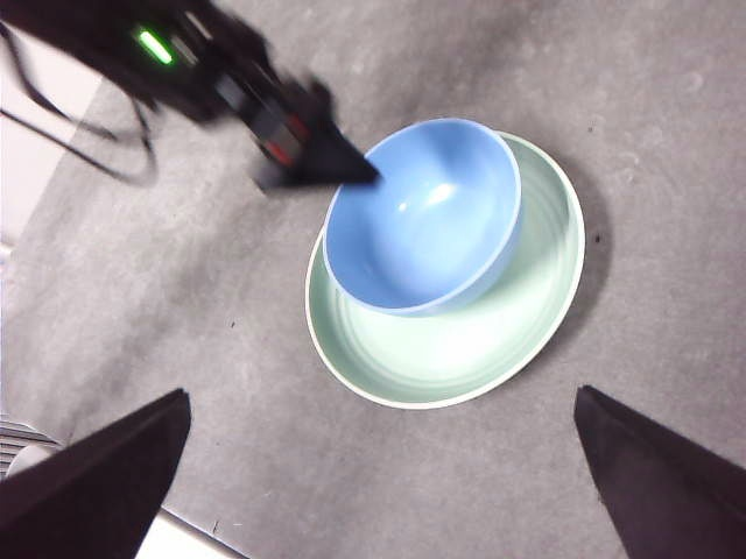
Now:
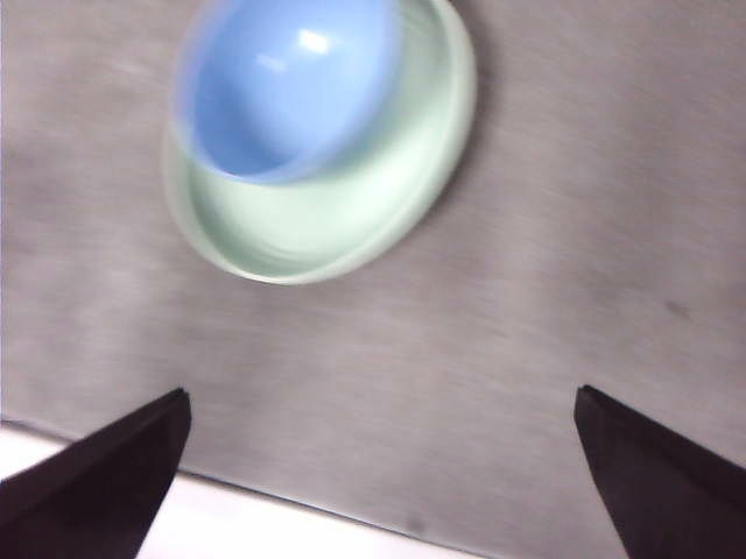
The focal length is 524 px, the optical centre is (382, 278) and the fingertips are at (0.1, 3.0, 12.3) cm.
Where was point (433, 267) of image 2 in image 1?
[535, 416]
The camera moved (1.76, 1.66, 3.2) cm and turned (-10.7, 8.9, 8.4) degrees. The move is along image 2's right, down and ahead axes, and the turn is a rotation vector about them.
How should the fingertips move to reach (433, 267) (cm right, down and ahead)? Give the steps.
In image 1: (535, 416)
Lens distortion: small
Corrected for the turn = (535, 416) rotated by (10.7, -8.9, -8.4) degrees = (457, 296)
Disparity in y = 296 - 267 = 29 px
Pixels from centre = 296 - 278 = 18 px
Depth = (focal length * move down - pixels from centre * move ahead) / disparity = (524 * 1.66 - 18 * 3.2) / 29 = (869.84 - 57.6) / 29 = 812.24 / 29 = 28.0 cm
Right of the camera = (x - centre x) * depth / focal length = (433 - 382) * 28.0 / 524 = 2.7 cm
Down from the camera = (y - centre y) * depth / focal length = (267 - 278) * 28.0 / 524 = -0.6 cm
Offset = (right, down, depth) - fingertips = (2.7, -0.6, 28.0) - (0.1, 3.0, 12.3) = (2.6, -3.6, 15.7) cm
Between the fingers? no
